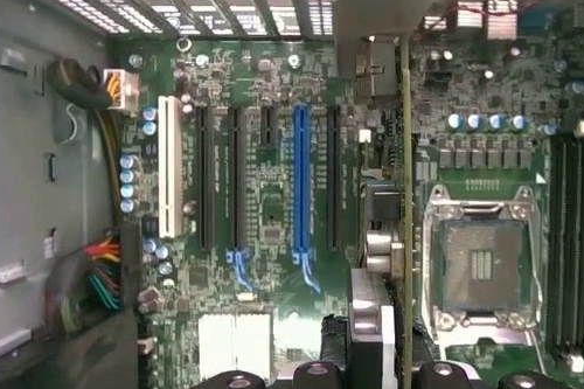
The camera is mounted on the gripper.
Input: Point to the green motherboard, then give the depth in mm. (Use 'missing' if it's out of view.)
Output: (266, 81), 290mm
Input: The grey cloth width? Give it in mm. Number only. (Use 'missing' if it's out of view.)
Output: missing
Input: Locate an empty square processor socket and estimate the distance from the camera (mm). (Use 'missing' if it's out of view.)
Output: (480, 261), 295mm
